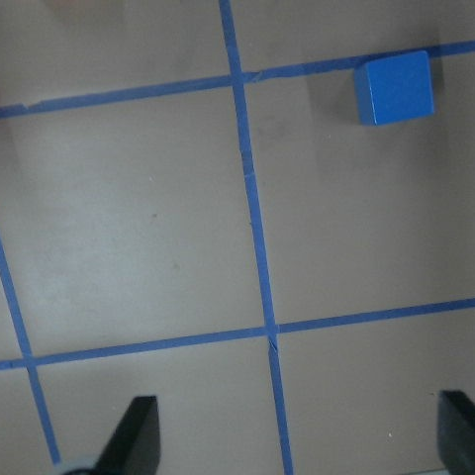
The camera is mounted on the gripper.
[request] Let me know the depth of the blue block. [cm] Digits only.
[reply] 36.2
[request] gripper has to go left to reach the blue block?
[reply] No
